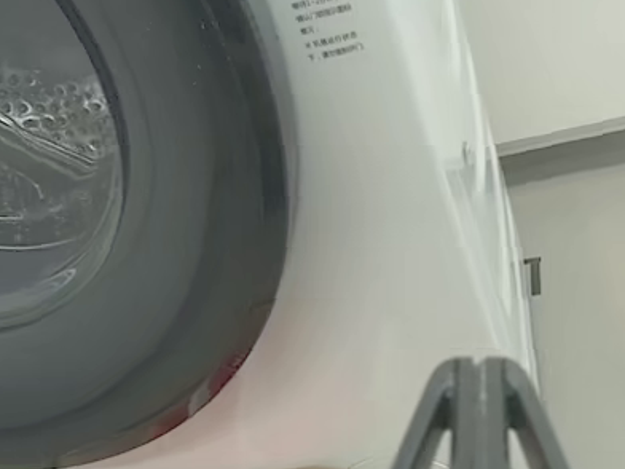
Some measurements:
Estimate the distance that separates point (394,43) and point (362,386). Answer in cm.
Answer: 21.6
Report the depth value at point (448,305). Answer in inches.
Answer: 17.7
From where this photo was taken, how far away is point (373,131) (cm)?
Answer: 39.8
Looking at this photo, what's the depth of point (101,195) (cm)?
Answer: 46.2
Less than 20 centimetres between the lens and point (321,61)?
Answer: No.
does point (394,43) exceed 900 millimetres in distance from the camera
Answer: No.
